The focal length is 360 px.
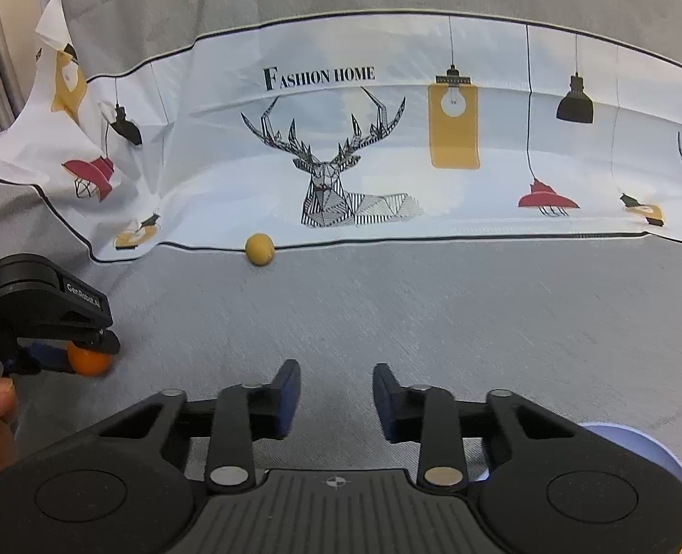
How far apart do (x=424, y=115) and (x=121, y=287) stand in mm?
381

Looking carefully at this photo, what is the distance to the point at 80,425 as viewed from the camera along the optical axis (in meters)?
0.213

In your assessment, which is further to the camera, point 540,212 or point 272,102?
point 272,102

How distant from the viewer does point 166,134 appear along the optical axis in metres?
0.401

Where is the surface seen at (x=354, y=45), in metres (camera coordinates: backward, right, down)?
(-0.349, 0.016, -0.260)

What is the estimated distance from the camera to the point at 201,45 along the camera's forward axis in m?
0.340

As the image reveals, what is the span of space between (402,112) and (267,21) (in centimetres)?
19.1

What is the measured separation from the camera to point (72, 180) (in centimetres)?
29.2

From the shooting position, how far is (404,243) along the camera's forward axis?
330 mm

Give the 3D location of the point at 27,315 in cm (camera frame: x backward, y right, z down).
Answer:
(-12.5, -15.0, 1.8)

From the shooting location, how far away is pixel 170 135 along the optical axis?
15.88 inches

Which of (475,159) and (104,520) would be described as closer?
(104,520)

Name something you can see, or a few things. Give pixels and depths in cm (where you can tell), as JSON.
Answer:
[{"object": "blue bowl", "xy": [652, 451]}, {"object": "grey cloth", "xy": [438, 328], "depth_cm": 26.4}]

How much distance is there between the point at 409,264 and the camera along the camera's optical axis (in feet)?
1.019

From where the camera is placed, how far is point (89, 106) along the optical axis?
0.291 m

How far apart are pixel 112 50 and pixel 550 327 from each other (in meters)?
0.581

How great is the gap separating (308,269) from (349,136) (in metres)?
0.192
